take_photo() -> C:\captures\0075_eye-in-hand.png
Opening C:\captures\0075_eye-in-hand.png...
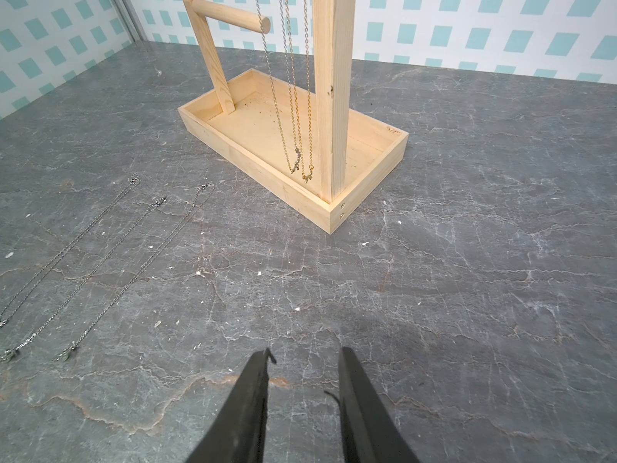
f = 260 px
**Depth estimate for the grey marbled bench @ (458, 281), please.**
24.9 cm.

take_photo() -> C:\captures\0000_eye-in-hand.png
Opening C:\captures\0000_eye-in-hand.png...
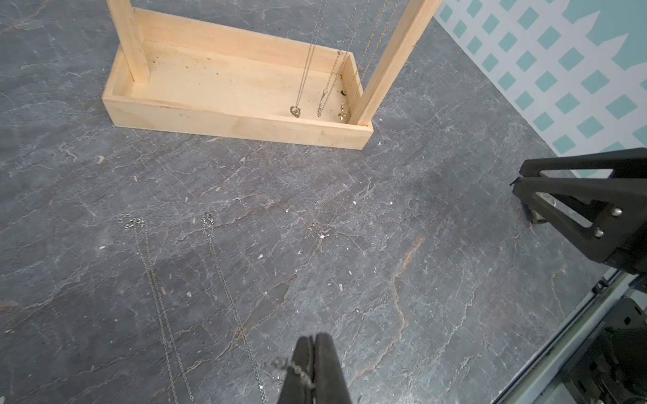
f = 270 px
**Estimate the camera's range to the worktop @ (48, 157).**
24.3 cm.

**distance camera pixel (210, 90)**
34.2 cm.

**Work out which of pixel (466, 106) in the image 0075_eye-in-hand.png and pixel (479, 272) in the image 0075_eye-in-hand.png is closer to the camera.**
Pixel (479, 272) in the image 0075_eye-in-hand.png.

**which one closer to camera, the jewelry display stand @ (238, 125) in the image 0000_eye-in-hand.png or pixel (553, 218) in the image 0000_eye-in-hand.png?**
Pixel (553, 218) in the image 0000_eye-in-hand.png.

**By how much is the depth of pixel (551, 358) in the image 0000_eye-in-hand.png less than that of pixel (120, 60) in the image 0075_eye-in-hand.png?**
29.4 cm.

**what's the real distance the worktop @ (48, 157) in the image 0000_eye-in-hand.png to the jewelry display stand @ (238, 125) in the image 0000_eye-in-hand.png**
18.4 cm.

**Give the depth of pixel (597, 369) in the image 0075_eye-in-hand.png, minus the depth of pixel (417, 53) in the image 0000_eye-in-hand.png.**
-36.1 cm.

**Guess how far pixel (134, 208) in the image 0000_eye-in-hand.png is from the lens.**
24.9 cm.

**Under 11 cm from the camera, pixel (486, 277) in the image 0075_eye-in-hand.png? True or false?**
False.

